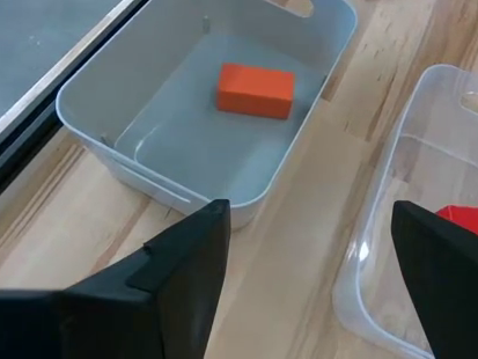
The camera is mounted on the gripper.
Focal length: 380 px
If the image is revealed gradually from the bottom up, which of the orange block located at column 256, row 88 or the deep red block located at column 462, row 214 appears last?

the orange block

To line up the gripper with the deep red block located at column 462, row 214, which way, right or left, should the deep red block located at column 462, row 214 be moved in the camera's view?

left

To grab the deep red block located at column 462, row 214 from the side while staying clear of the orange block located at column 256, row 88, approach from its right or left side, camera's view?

right

